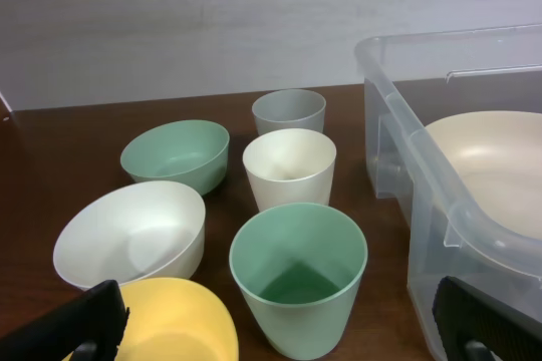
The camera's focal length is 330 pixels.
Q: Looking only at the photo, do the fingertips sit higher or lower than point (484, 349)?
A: higher
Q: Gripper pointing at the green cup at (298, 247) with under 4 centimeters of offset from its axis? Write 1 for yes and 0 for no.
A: 0
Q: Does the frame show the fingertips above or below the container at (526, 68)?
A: below
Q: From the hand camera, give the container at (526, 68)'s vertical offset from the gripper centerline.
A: up 3.2 centimeters
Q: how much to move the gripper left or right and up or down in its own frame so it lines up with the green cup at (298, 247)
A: right 1.1 centimeters, then down 7.2 centimeters
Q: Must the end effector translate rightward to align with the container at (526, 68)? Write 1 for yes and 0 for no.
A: 1
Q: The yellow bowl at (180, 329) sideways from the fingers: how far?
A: left 7.4 centimeters
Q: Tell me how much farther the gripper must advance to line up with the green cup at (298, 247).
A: 11.7 centimeters
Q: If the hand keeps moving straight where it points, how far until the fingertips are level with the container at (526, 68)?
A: 26.5 centimeters
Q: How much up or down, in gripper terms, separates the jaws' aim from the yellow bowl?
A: down 12.6 centimeters
